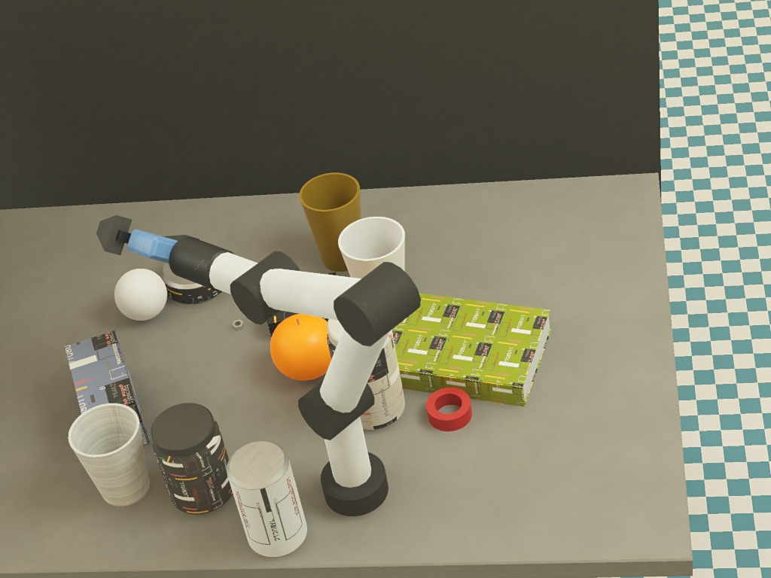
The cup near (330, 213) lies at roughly 1.87 meters from the camera.
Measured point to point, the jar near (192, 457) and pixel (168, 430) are 0.04 meters apart.
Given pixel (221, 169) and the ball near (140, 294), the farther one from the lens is pixel (221, 169).
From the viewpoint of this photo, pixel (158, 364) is 1.87 meters away.
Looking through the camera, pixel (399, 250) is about 1.83 meters away.
